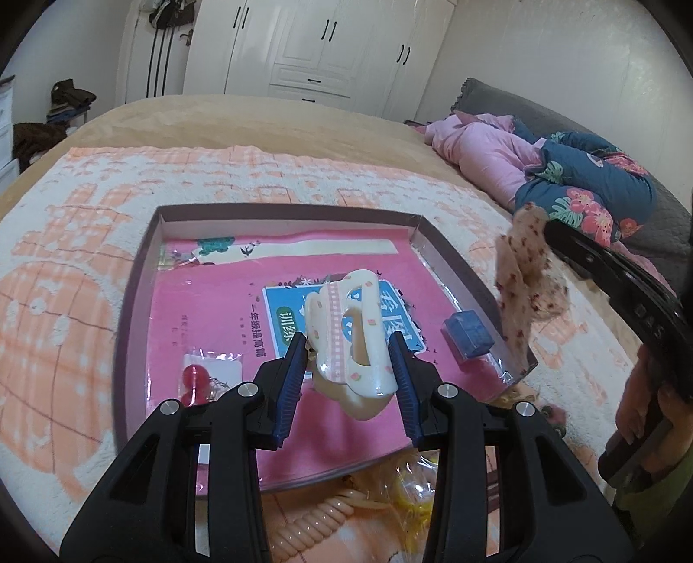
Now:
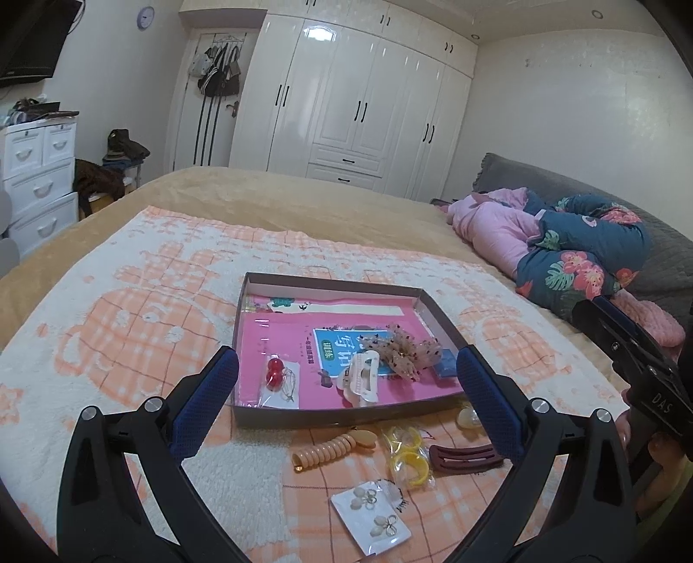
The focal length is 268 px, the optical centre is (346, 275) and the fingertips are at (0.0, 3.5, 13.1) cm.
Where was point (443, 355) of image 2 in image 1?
[468, 321]
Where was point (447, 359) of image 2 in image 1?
[474, 328]
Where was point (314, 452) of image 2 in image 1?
[285, 545]
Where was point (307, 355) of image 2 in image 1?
[253, 341]
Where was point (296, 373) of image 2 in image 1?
[234, 383]
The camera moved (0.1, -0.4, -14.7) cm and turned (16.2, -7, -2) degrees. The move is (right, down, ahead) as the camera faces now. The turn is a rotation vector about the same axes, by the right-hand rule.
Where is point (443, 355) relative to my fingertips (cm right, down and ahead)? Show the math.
Match in image 1: (468, 321)
Lens distortion: small
Corrected for the turn = (468, 321) rotated by (-16.2, 7, 2) degrees = (522, 418)
Disparity in x = 522 - 443 = 79 px
Pixels from centre = 522 - 346 = 176 px
Depth = (focal length * move right - pixels from centre * move ahead) / disparity = (268 * 0.1 - 176 * (-14.7)) / 79 = (26.8 - (-2587.2)) / 79 = 2614 / 79 = 33.1 cm
Right of the camera ≈ 13.1 cm
Down from the camera ≈ 10.7 cm
From the fingertips = (right, down, depth) - fingertips = (13.1, 10.7, 33.1) - (0.0, 3.5, 13.1) = (13.1, 7.2, 20.0) cm
Is that point where the fingertips would close? no
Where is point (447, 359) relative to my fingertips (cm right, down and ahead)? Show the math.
Match in image 1: (474, 328)
Lens distortion: small
Corrected for the turn = (474, 328) rotated by (-16.2, 7, 2) degrees = (531, 428)
Disparity in x = 531 - 447 = 84 px
Pixels from centre = 531 - 346 = 185 px
Depth = (focal length * move right - pixels from centre * move ahead) / disparity = (268 * 0.1 - 185 * (-14.7)) / 84 = (26.8 - (-2719.5)) / 84 = 2746.3 / 84 = 32.7 cm
Right of the camera ≈ 13.6 cm
Down from the camera ≈ 11.2 cm
From the fingertips = (right, down, depth) - fingertips = (13.6, 11.2, 32.7) - (0.0, 3.5, 13.1) = (13.6, 7.7, 19.6) cm
Is that point where the fingertips would close? no
